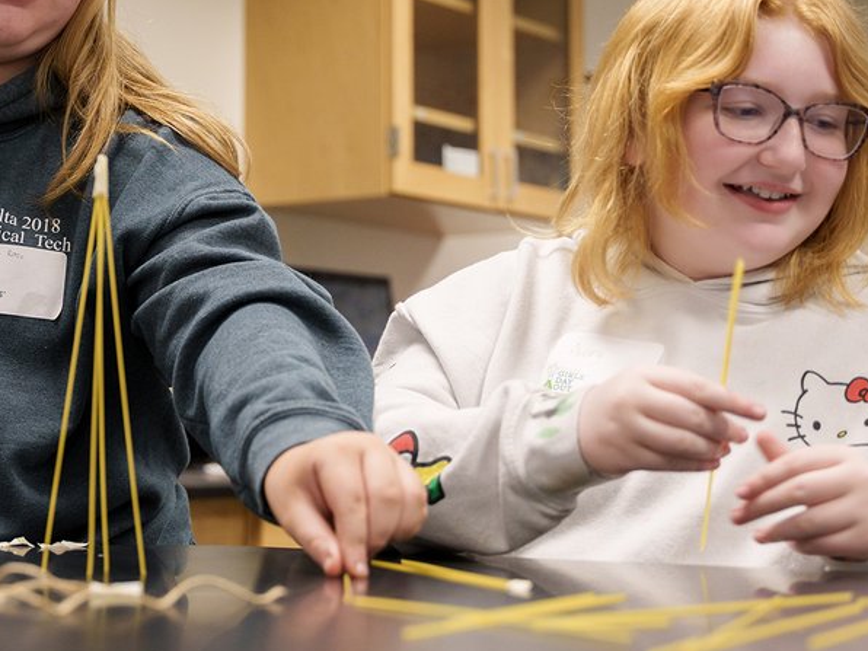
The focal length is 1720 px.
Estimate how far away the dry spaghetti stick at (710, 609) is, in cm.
65.6
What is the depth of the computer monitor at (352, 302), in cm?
390.2
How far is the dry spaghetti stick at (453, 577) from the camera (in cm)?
79.7
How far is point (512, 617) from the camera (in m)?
0.654
